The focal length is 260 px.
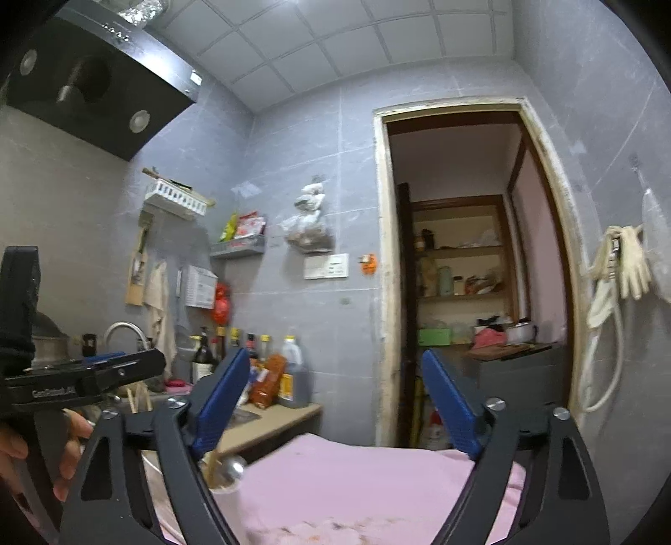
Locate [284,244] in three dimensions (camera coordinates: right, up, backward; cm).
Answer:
(-19.8, 14.6, -104.9)

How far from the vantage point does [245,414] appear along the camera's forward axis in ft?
2.244

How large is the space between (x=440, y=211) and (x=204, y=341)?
80.24 inches

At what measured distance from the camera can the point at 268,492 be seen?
1.006 feet

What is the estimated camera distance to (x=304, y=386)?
33.02 inches

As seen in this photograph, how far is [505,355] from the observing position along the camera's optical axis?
37.31 inches

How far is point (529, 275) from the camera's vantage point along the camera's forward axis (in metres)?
1.455

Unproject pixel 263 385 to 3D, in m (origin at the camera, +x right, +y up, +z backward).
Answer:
(-0.233, -0.356, -0.802)

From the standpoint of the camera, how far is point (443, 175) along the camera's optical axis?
6.450 ft

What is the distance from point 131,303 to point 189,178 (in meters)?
0.604

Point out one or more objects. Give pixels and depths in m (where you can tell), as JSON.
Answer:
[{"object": "spoon", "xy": [233, 467], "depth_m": 0.200}, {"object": "holder", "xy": [224, 493]}]

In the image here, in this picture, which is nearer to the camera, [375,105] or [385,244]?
[385,244]

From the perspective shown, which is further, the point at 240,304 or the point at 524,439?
the point at 240,304

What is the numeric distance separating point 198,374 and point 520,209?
2196mm

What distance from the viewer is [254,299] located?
3.490ft

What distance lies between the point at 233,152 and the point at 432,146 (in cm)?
137.9

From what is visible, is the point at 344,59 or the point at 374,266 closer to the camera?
the point at 374,266

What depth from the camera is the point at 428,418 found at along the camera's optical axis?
150.5 cm
